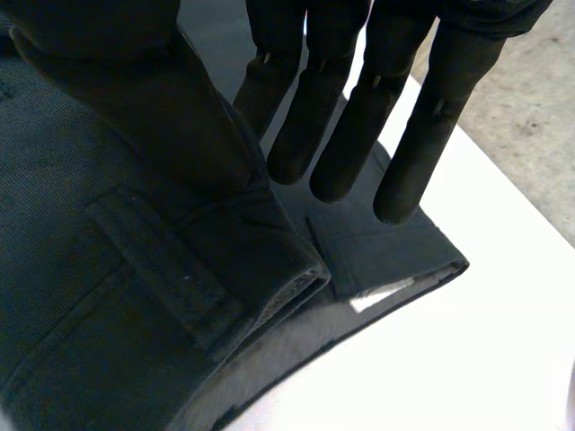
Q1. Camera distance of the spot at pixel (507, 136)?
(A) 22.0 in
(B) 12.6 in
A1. (A) 22.0 in

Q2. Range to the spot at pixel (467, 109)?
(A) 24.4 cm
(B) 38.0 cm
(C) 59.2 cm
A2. (C) 59.2 cm

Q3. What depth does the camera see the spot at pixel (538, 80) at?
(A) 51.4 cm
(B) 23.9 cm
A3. (A) 51.4 cm

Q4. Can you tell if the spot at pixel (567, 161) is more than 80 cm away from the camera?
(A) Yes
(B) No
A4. (B) No

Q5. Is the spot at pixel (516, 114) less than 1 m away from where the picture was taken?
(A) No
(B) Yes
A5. (B) Yes

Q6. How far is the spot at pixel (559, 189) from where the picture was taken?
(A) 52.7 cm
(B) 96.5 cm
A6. (A) 52.7 cm

